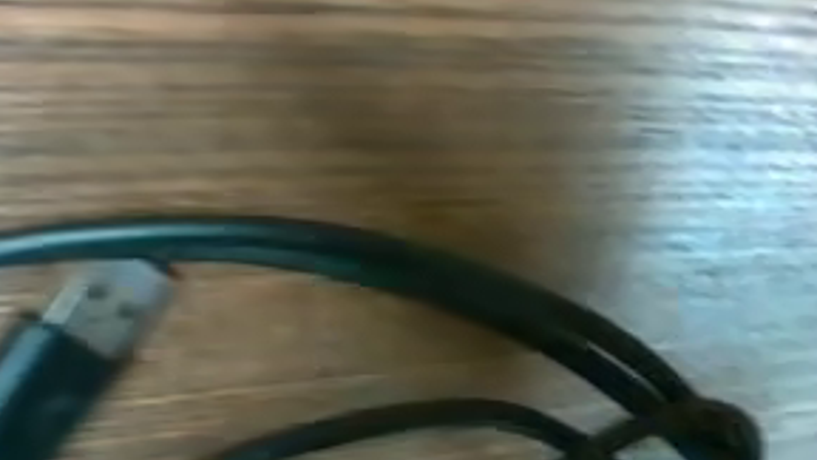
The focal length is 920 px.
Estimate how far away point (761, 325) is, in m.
0.157
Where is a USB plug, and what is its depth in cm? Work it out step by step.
Pixel: (60, 353)
Edges: (11, 327), (98, 396)
Size in the image = sqrt((98 - 11)^2 + (396 - 327)^2) = 111 px
Physical size ≈ 1.3 cm
Depth = focal length * physical size / size in the image = 920 * 1.3 / 111 = 10.8 cm
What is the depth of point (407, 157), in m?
0.127
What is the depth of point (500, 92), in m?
0.130
